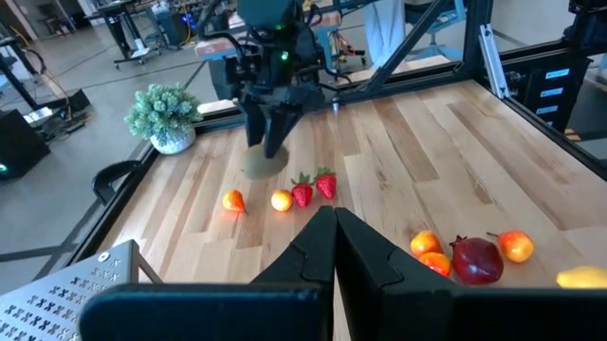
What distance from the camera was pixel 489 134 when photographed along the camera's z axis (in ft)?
1.675

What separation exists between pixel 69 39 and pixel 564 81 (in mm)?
6605

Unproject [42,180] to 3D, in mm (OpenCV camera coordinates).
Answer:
(-2350, 69, 2708)

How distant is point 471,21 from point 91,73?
21.447 feet

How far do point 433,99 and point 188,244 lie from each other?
546mm

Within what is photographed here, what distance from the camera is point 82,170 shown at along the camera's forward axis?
8.911 feet

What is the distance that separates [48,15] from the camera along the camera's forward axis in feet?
15.585

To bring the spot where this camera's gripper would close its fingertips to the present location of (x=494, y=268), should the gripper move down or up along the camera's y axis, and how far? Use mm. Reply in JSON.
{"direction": "down", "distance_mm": 74}

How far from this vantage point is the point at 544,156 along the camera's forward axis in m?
0.441

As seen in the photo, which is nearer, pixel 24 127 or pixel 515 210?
pixel 515 210

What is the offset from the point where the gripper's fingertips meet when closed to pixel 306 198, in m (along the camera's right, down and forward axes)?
(-0.008, 0.019, 0.347)

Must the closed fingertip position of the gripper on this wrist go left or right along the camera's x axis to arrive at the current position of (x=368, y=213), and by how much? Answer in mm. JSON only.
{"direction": "right", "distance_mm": 77}

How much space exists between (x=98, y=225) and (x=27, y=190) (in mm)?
2946

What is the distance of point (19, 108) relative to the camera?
3573mm

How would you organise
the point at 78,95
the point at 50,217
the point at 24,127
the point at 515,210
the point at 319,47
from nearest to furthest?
the point at 515,210 < the point at 319,47 < the point at 50,217 < the point at 24,127 < the point at 78,95

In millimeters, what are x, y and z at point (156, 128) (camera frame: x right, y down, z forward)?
(-299, -89, 611)

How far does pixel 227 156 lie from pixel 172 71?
4.531m

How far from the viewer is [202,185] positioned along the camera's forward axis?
0.569m

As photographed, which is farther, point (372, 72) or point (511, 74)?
point (372, 72)

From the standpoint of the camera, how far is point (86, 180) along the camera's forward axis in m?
2.537

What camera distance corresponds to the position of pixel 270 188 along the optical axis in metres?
0.521

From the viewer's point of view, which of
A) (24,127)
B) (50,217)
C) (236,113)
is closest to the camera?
(236,113)

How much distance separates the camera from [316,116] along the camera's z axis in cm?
69.6

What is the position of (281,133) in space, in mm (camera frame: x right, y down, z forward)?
(-33, -53, 414)

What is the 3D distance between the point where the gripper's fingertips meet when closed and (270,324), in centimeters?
7.6

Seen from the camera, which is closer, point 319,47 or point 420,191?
point 420,191

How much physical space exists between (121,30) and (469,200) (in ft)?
20.099
